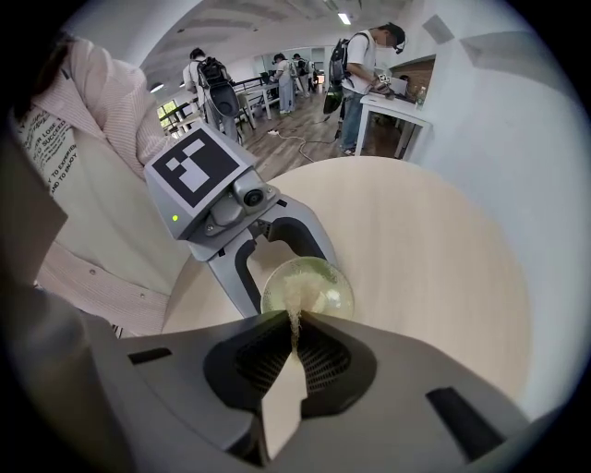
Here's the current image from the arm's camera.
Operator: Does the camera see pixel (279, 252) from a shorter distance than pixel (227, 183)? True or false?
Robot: False.
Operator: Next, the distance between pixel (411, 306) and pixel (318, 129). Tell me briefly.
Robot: Roughly 2.849 m in a straight line.
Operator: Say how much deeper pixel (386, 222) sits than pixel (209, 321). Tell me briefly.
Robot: Estimated 0.061 m.
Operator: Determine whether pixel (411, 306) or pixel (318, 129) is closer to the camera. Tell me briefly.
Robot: Looks like pixel (411, 306).
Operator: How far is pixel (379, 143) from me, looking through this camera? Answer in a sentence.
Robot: It's about 1.731 m away.
